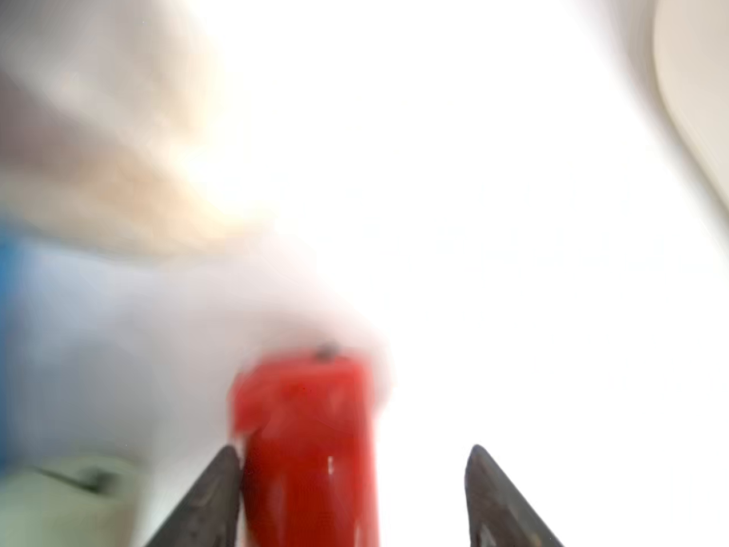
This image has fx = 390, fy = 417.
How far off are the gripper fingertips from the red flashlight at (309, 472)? Looks like 1.5 centimeters.
